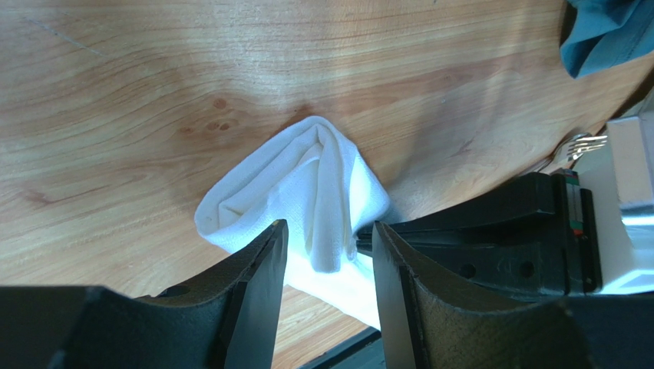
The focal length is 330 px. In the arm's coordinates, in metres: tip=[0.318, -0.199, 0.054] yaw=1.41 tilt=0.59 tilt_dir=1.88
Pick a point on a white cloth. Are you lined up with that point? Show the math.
White cloth: at (305, 182)
Spot straight below the gripper: (296, 189)
Gap right in the picture ≈ 0.005 m
Gap up in the picture ≈ 0.002 m
Picture right, in the arm's axes = (cos(yaw), sin(yaw)) = (cos(1.41), sin(1.41)) = (0.160, 0.987)
Picture up, in the arm's axes = (-sin(yaw), cos(yaw)) = (-0.987, 0.160)
Move = gap right × picture right + gap up × picture up = 0.005 × (0.160, 0.987) + 0.002 × (-0.987, 0.160) = (-0.001, 0.005) m
Target = tip + move = (0.318, -0.199) + (-0.001, 0.005) = (0.317, -0.194) m
Length of the move = √((-0.001)² + 0.005²) = 0.005 m
Lined up (within 0.02 m)? 0.005 < 0.02, so yes
